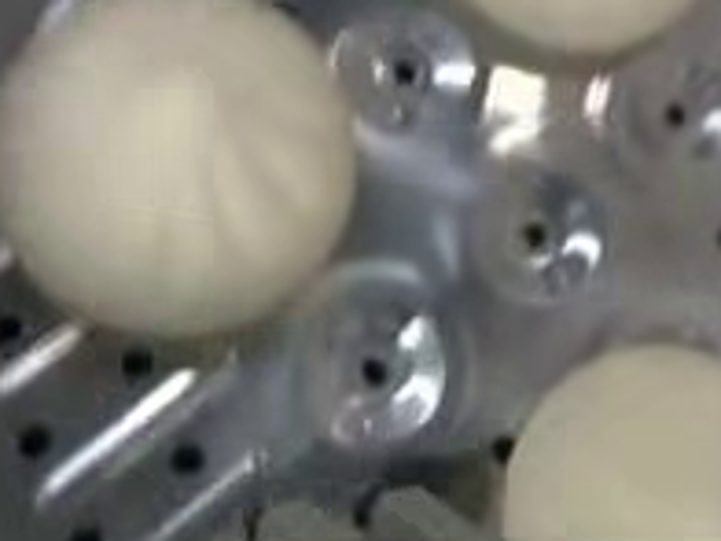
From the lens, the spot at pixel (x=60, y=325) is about 0.298 m away.
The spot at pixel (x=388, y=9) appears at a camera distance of 0.318 m.
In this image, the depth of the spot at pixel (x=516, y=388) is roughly 0.302 m.
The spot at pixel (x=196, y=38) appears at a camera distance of 0.273 m.
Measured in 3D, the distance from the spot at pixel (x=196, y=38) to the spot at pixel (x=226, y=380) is 0.079 m.
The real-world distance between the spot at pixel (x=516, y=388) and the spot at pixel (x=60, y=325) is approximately 0.104 m.
